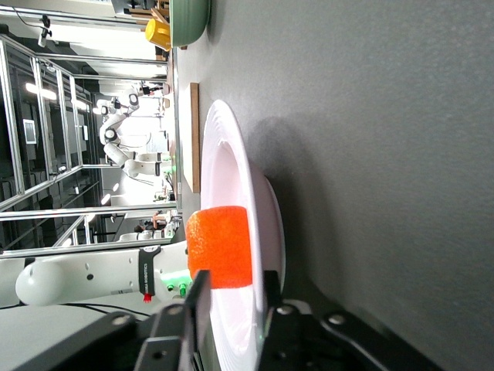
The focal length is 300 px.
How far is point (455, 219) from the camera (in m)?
0.080
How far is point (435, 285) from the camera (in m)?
0.087
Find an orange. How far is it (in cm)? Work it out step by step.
Pixel: (220, 247)
Endpoints: (215, 207), (221, 288)
Size in pixels = sqrt((221 - 215)^2 + (288 - 207)^2) = 81 px
Actual size ≈ 5.4 cm
Depth = focal length * actual size / size in pixels = 300 * 5.4 / 81 = 20.0 cm
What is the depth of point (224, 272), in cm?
18.9
